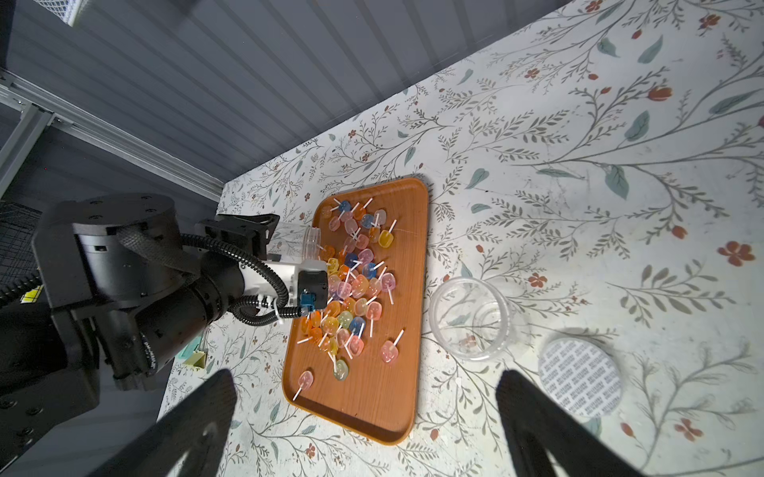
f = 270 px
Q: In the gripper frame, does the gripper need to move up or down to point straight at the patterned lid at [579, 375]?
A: Down.
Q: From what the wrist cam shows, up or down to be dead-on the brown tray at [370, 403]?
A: Down.
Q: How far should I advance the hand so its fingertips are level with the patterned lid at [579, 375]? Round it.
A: 3 inches.
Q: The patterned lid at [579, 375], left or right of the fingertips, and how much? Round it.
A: 7 inches right.
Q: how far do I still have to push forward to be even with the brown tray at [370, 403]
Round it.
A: 5 inches.
